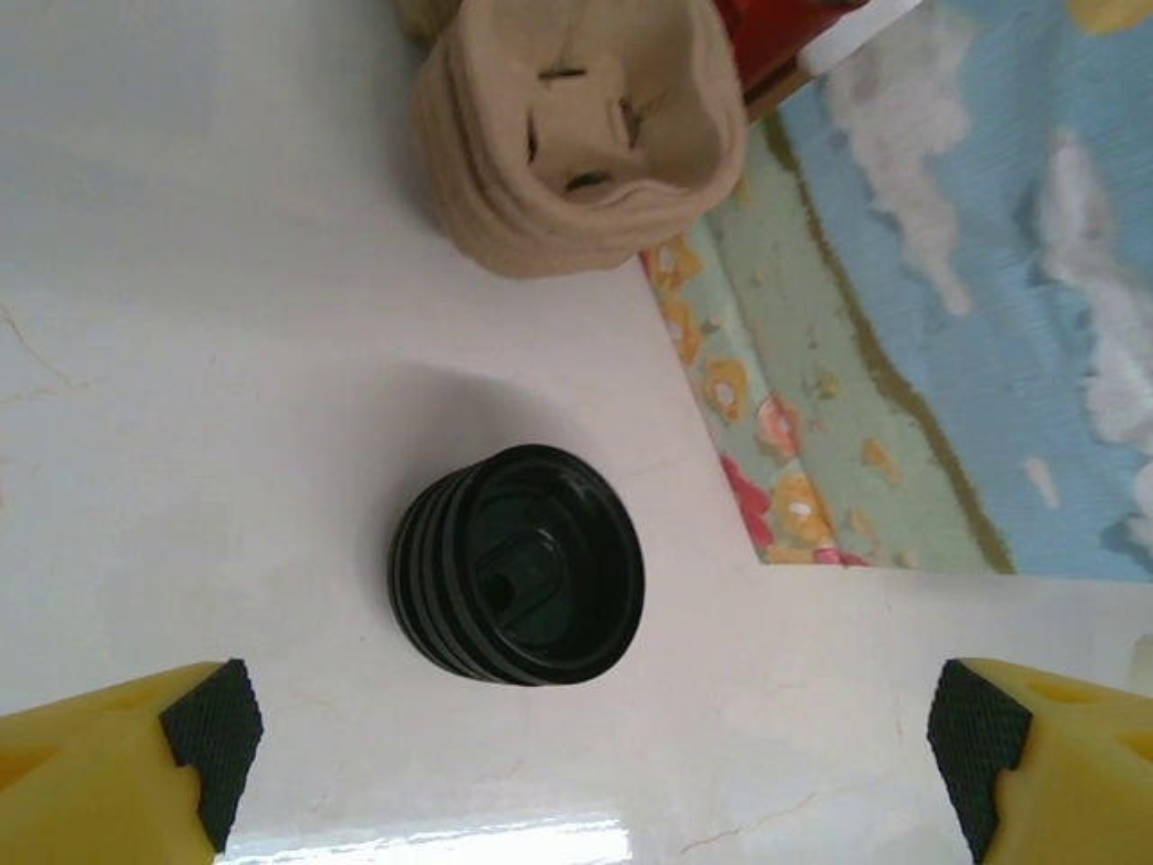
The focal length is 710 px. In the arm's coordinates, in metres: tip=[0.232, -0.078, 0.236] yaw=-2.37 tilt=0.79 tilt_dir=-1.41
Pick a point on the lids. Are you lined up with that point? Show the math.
Lids: pixel (519, 590)
Where the gripper would land if lowered vertically: (312, 603)
Offset right in the picture ≈ 0.069 m
Offset up in the picture ≈ 0.005 m
Picture right, in the arm's axes = (cos(yaw), sin(yaw)) = (cos(-2.37), sin(-2.37)) = (-0.717, -0.697)
Picture up, in the arm's axes = (-sin(yaw), cos(yaw)) = (0.697, -0.717)
Move = offset right · picture right + offset up · picture up = 0.069 · (-0.717, -0.697) + 0.005 · (0.697, -0.717) = (-0.046, -0.052) m
Target = tip + move = (0.232, -0.078) + (-0.046, -0.052) = (0.186, -0.130) m
Length of the move = √((-0.046)² + (-0.052)²) = 0.069 m
Lined up (within 0.02 m)? 0.069 ≥ 0.02, so no
